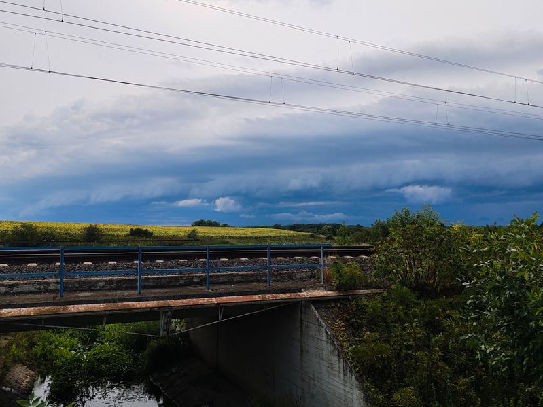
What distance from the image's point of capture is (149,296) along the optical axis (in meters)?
12.2

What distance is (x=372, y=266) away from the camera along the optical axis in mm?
15834

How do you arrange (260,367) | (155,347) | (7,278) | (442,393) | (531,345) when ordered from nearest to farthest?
(531,345) < (442,393) < (7,278) < (260,367) < (155,347)

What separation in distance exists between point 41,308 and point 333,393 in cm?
751

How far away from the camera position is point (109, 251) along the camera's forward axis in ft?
54.8

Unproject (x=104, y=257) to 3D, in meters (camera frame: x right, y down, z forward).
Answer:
(-5.81, 1.88, 16.00)

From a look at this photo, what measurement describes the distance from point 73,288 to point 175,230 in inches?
1797

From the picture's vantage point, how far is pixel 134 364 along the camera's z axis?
21733 mm

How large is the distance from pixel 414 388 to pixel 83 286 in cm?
882

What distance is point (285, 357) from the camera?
13960 millimetres

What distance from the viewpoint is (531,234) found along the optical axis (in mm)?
6751

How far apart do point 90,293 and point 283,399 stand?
621 cm

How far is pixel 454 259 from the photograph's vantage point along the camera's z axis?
1406cm

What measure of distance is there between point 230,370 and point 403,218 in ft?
35.9

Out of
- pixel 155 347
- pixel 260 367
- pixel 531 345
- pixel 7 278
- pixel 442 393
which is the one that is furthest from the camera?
pixel 155 347

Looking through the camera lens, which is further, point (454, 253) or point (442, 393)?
point (454, 253)

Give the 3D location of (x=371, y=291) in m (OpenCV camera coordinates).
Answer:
(3.09, 2.73, 14.24)

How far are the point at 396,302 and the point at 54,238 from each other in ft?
108

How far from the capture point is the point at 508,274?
6.61 metres

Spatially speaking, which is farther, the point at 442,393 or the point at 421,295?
the point at 421,295

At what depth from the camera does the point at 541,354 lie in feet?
20.1

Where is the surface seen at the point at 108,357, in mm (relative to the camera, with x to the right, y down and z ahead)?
(-7683, 7271, 21660)
